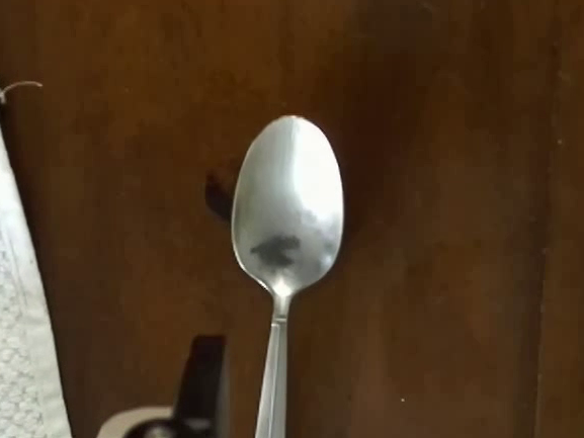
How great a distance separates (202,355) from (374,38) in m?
0.121

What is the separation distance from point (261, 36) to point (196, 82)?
23 mm

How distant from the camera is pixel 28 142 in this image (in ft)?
0.752

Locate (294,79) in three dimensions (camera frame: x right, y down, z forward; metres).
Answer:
(0.001, -0.042, 0.226)

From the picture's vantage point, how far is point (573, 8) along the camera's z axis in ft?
0.732

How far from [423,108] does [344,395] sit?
3.81 inches

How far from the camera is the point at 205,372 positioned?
136 mm

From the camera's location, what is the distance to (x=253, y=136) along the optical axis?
0.229 meters

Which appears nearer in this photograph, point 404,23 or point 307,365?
point 404,23

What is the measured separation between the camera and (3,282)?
0.769 feet

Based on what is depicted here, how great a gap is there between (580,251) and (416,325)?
0.187ft

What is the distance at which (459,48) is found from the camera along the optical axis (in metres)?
0.225

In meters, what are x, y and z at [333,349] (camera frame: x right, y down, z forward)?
(0.014, 0.043, 0.243)

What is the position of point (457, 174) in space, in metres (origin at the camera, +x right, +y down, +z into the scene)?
(0.051, -0.014, 0.232)

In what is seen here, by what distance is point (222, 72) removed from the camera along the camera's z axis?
22.5 cm

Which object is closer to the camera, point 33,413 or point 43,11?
point 43,11

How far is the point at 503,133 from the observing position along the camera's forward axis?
0.230 meters

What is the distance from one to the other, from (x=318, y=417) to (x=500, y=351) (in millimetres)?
65

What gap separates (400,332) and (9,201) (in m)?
0.130

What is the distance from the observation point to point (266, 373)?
0.242 metres
